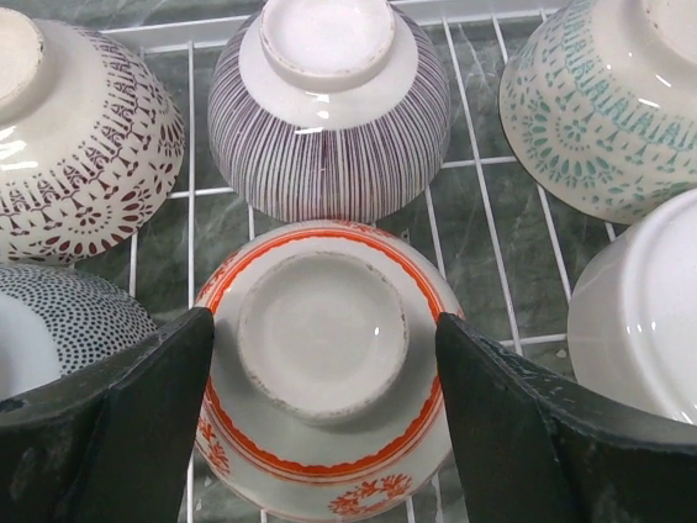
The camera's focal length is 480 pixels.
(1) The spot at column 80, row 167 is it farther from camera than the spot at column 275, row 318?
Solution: Yes.
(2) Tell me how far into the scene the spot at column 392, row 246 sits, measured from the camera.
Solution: 16.9 cm.
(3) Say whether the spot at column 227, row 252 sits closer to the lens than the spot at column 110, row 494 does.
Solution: No.
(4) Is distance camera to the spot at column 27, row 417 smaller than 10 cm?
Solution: Yes.
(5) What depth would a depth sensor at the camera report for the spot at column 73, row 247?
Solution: 19.3 cm.
